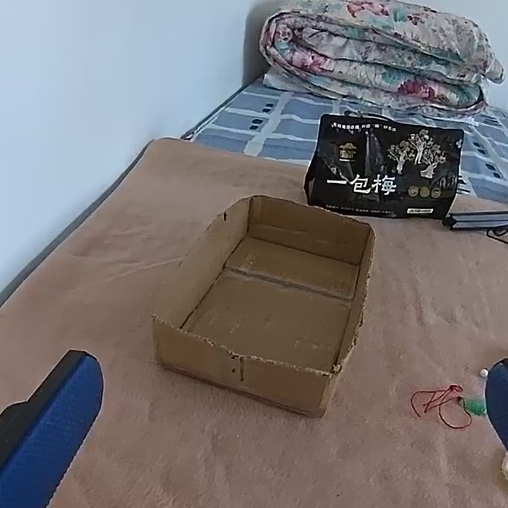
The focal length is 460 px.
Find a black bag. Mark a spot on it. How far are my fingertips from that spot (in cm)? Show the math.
Where the fingertips would meet: pixel (289, 346), depth ≈ 13.1 cm
Black bag: pixel (373, 167), depth ≈ 68.9 cm
Ahead = object depth - fingertip depth = 68.9 - 13.1 = 55.8 cm
Right of the fingertips ≈ 12.6 cm
Down from the fingertips ≈ -12.3 cm
Total distance = √(ahead² + right² + down²) = √(55.8² + 12.6² + (-12.3)²) = 58.5 cm
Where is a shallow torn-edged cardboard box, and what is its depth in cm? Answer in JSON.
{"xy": [261, 313], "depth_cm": 48.2}
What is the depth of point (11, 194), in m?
0.452
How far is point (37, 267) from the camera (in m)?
0.490
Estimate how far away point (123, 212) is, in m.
0.623
